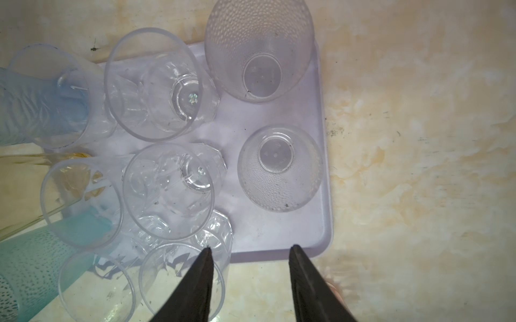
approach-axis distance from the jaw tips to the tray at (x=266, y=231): 114 millimetres
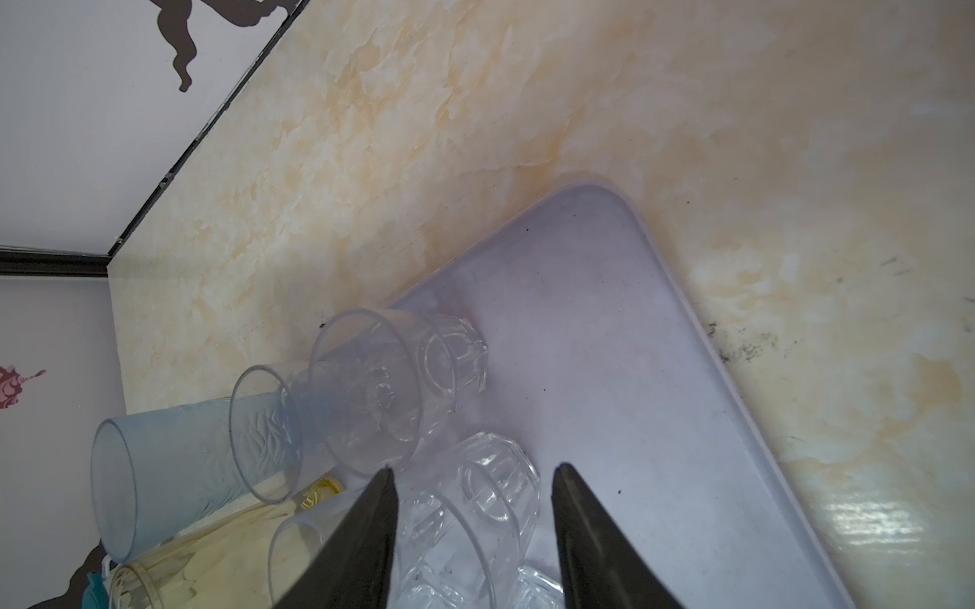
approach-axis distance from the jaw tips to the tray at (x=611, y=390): 93 millimetres
